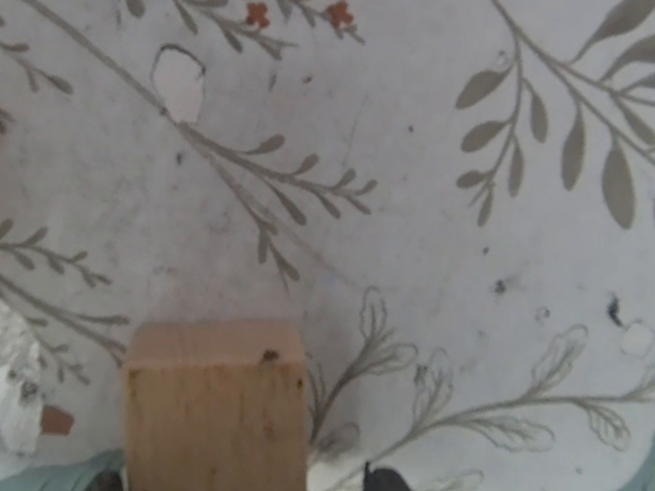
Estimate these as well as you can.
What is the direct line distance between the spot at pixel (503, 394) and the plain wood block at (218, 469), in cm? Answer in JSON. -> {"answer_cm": 5.5}
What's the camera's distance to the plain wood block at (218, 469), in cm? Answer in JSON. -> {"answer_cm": 9.1}
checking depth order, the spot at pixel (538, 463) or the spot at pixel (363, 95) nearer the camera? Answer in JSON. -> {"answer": "spot at pixel (363, 95)"}
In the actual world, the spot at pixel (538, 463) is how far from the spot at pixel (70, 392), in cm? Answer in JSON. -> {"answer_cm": 8.9}
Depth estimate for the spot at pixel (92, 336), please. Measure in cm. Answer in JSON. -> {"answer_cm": 9.8}
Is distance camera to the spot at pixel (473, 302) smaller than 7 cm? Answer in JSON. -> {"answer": false}
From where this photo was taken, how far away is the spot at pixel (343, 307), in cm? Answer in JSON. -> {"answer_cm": 10.4}
